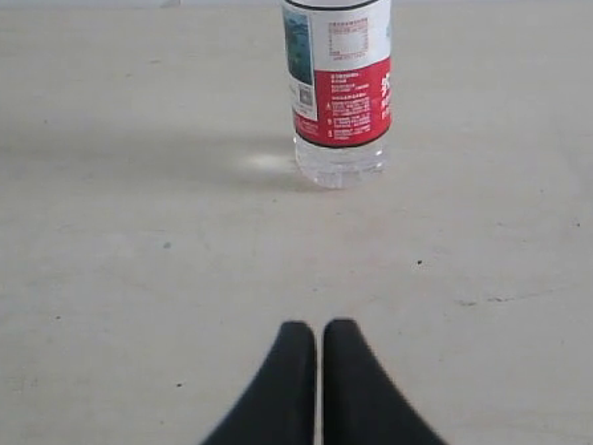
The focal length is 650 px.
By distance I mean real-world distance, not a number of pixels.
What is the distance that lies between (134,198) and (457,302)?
0.713 feet

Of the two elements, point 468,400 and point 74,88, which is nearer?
point 468,400

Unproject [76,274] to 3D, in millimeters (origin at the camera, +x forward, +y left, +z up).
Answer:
(382, 125, -29)

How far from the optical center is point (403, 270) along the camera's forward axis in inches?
14.31

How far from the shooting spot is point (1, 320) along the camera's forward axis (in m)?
0.360

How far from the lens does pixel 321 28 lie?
0.342 meters

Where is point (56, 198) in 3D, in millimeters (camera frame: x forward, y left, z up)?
(438, 157, 16)

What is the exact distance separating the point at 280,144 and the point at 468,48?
206 millimetres

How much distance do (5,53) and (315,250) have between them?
39.9 centimetres

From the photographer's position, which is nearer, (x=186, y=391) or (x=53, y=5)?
(x=186, y=391)

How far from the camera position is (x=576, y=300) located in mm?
338

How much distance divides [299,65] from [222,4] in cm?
32.4

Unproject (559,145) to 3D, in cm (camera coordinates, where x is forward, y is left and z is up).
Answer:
(44.0, -18.0, 5.3)

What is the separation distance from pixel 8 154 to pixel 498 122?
355 mm

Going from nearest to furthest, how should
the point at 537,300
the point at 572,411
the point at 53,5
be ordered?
the point at 572,411 < the point at 537,300 < the point at 53,5

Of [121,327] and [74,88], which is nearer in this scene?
[121,327]

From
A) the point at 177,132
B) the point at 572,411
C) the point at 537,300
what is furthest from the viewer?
the point at 177,132

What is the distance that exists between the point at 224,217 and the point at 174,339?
9.6 cm

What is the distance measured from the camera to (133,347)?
1.112 feet

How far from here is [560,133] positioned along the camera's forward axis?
0.451 metres

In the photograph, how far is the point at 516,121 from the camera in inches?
18.36

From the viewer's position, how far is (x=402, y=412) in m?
0.086

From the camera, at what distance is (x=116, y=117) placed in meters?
0.512
